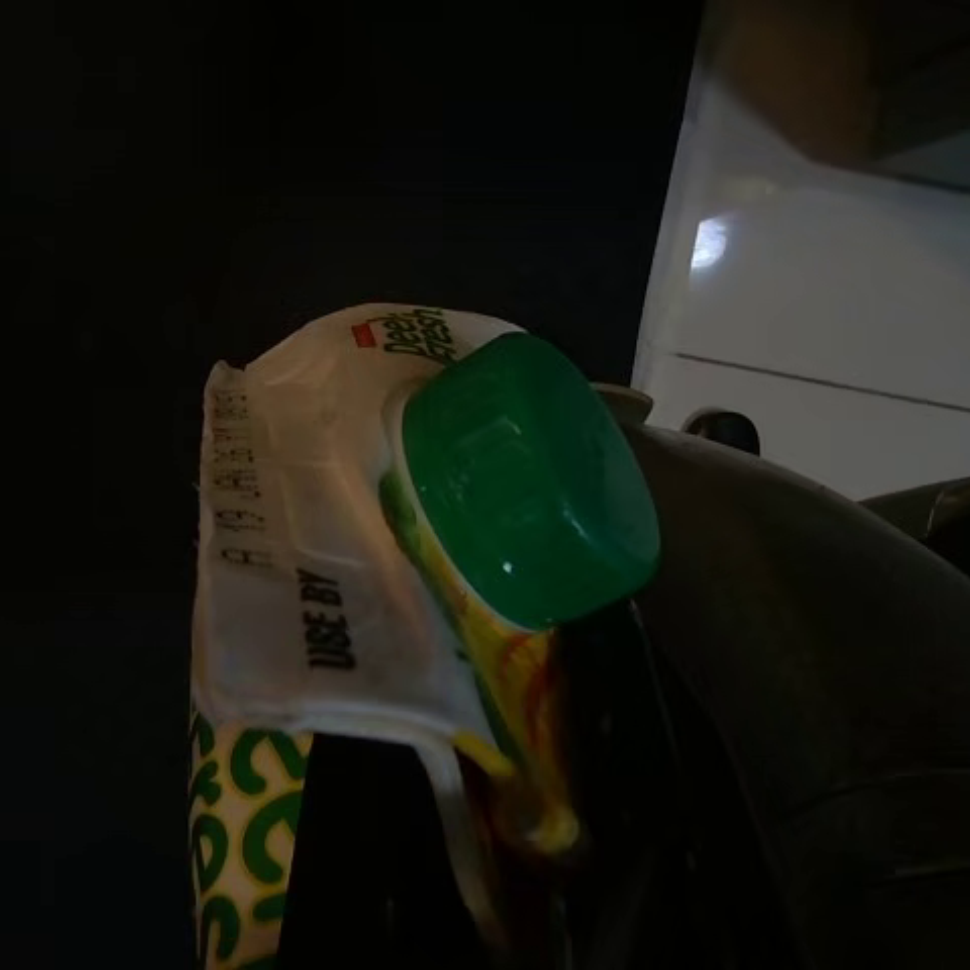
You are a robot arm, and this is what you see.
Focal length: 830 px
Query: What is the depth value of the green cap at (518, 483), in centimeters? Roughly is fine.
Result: approximately 7 centimeters
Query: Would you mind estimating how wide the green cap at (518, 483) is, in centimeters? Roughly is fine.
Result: approximately 2 centimeters
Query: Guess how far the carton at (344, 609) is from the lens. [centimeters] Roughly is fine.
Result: approximately 7 centimeters
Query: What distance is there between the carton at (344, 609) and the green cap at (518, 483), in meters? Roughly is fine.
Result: approximately 0.02 meters
